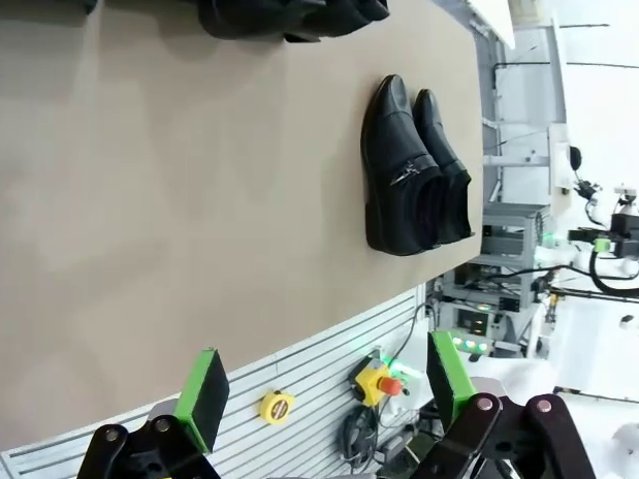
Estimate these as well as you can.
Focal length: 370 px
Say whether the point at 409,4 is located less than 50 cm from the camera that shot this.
no

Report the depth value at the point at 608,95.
I'd estimate 290.5 cm.

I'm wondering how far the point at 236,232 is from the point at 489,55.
Around 437.9 cm.

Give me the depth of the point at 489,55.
Somewhere near 364.2 cm.

